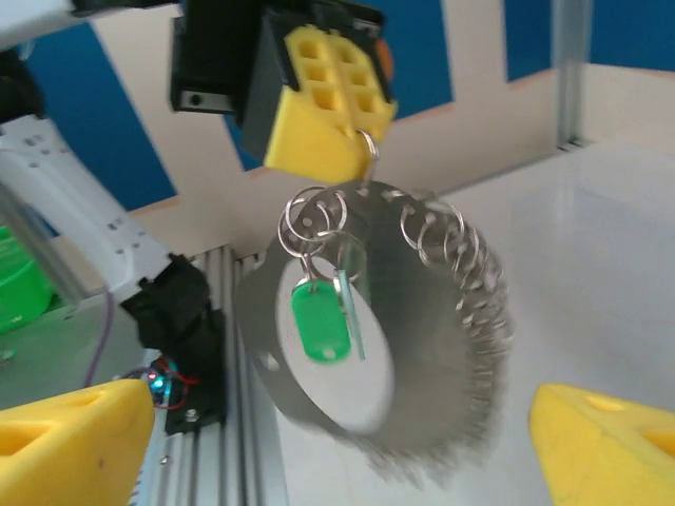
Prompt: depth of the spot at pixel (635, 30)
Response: 65 cm

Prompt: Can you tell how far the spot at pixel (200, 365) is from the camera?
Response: 50 cm

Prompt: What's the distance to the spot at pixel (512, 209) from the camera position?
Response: 65 cm

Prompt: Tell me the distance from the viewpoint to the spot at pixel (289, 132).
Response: 15 cm

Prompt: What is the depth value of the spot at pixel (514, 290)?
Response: 50 cm

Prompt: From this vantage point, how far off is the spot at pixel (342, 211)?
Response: 15 cm

